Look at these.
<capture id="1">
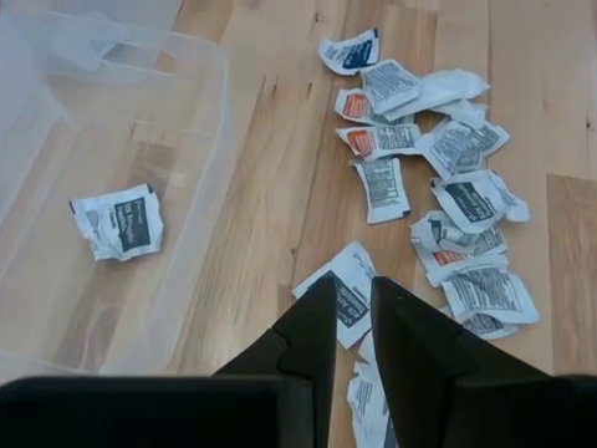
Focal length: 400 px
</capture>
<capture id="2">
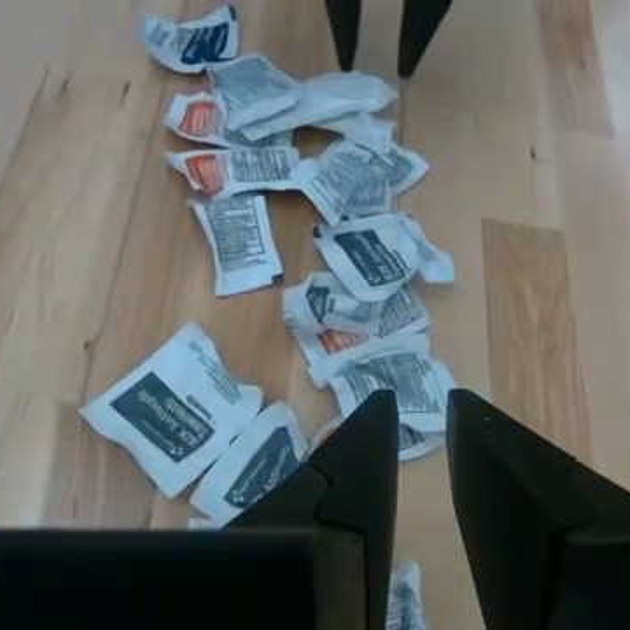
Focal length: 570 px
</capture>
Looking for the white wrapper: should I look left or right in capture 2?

left

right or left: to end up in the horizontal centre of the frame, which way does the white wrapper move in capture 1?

left

